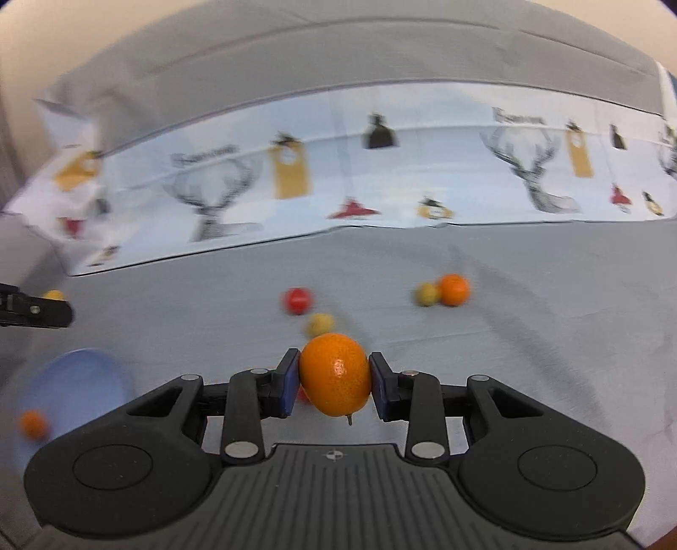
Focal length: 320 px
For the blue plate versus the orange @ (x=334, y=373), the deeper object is the blue plate.
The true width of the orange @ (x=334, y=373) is 3.5 centimeters.
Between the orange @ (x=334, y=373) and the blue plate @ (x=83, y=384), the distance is 35.3 centimeters.
